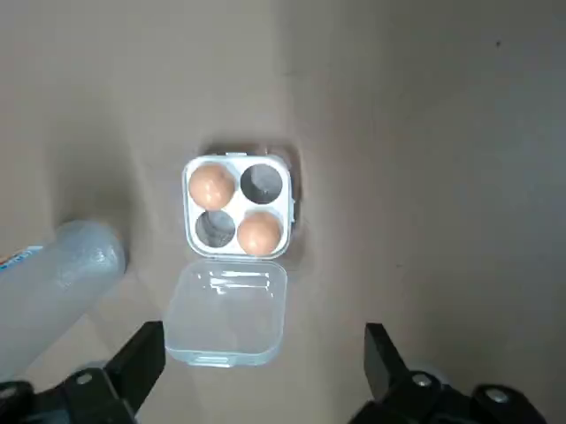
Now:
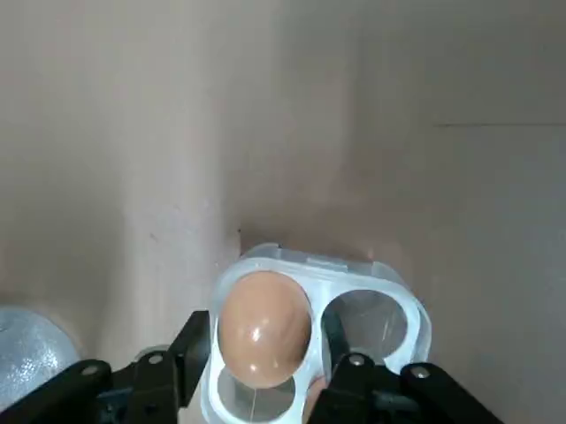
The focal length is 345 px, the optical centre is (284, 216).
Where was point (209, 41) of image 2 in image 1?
[156, 49]
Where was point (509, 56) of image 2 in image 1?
[312, 30]
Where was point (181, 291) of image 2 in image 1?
[170, 193]
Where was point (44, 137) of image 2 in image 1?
[76, 118]
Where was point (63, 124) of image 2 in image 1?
[85, 108]
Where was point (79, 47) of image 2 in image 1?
[86, 64]
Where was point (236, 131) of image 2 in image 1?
[180, 95]
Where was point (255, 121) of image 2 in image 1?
[189, 88]
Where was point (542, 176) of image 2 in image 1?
[344, 91]
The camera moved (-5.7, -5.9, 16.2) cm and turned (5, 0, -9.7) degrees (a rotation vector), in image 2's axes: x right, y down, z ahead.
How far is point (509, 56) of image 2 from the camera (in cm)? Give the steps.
Same point in image 1: (312, 30)
Lens distortion: small
Corrected for the turn = (312, 30) rotated by (-5, 0, 9.7) degrees = (338, 74)
Shift in x = 338 − 509 = -171 px
Pixels from centre = 338 − 284 = 54 px
Depth = (focal length × move right − pixels from centre × move ahead) / shift = (345 × (-5.7) − 54 × 16.2) / (-171) = (-1966.5 − 874.8) / (-171) = -2841.3 / (-171) = 16.6 cm
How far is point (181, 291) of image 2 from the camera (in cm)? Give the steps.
Same point in image 1: (170, 193)
Lens distortion: small
Corrected for the turn = (170, 193) rotated by (-5, 0, 9.7) degrees = (173, 204)
Shift in y = 204 − 291 = -87 px
Pixels from centre = 204 − 216 = -12 px
Depth = (focal length × move down − pixels from centre × move ahead) / shift = (345 × (-5.9) − (-12) × 16.2) / (-87) = (-2035.5 − (-194.4)) / (-87) = -1841.1 / (-87) = 21.2 cm
